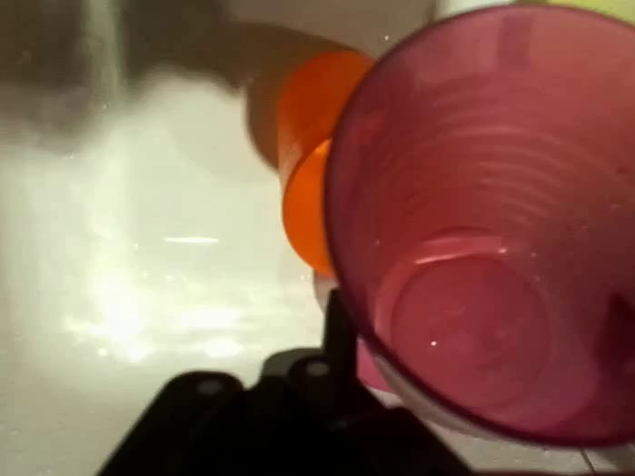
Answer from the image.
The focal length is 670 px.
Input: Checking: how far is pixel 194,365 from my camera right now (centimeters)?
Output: Approx. 41.3 centimeters
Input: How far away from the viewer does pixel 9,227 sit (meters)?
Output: Approx. 0.327 meters
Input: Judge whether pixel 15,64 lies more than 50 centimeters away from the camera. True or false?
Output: False
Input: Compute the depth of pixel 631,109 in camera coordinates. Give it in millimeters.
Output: Approx. 124 millimeters
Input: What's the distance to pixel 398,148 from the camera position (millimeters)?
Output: Approx. 140 millimeters
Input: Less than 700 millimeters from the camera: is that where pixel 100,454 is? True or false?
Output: True
